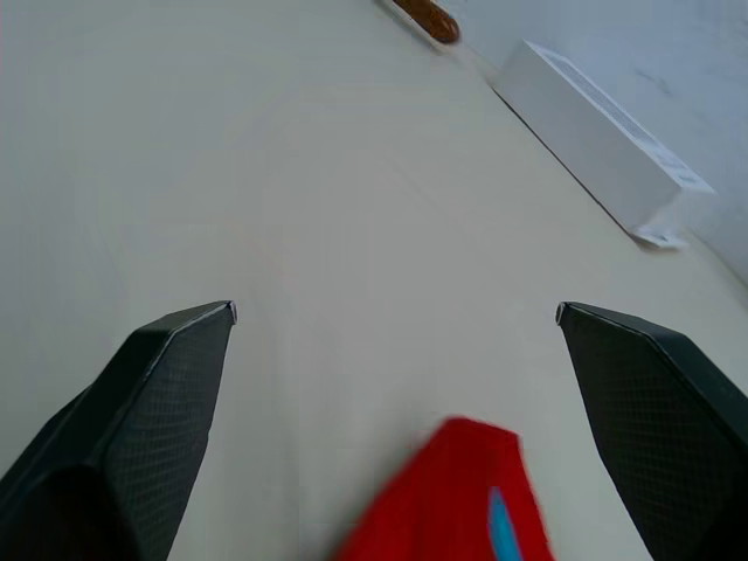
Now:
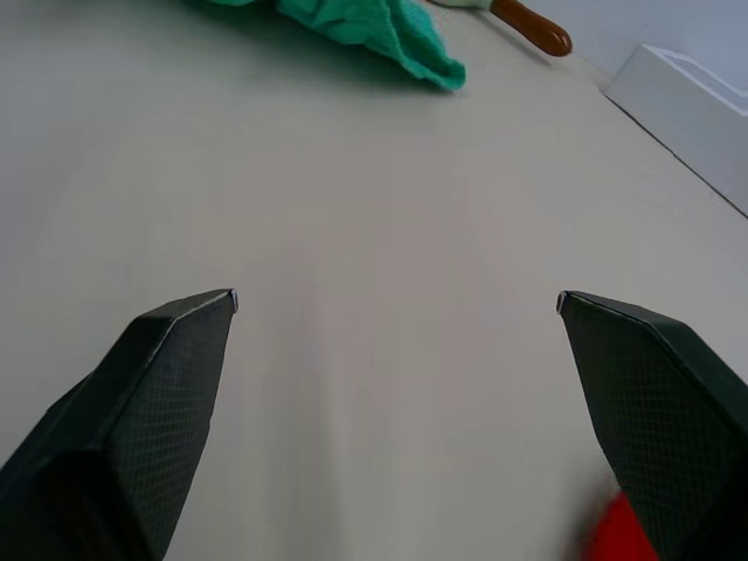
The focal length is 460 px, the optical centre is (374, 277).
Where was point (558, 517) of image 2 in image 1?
[330, 485]
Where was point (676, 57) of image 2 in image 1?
[555, 58]
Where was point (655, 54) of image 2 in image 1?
[535, 52]
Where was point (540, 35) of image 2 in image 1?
[431, 22]
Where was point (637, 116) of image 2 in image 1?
[519, 110]
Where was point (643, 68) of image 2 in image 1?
[525, 64]
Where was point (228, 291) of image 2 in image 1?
on the gripper
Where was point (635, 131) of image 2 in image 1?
[514, 123]
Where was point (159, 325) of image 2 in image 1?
on the gripper
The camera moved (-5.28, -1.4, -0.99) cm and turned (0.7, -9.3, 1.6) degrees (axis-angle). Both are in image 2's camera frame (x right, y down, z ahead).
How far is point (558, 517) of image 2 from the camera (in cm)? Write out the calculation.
Match in image 1: (330, 485)
Lens distortion: small
Corrected for the turn = (330, 485) rotated by (-0.7, 9.3, -1.6) degrees = (411, 492)
Parallax in x = 411 - 558 = -147 px
Pixels from centre = 411 - 374 = 37 px
Depth = (focal length * move right - pixels from centre * move ahead) / parallax = (460 * (-5.28) - 37 * (-0.99)) / (-147) = (-2428.8 - (-36.63)) / (-147) = -2392.17 / (-147) = 16.3 cm
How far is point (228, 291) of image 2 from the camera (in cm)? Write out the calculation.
Match in image 1: it moves with the camera, so can't triangulate
Estimated depth ≈ 9.9 cm
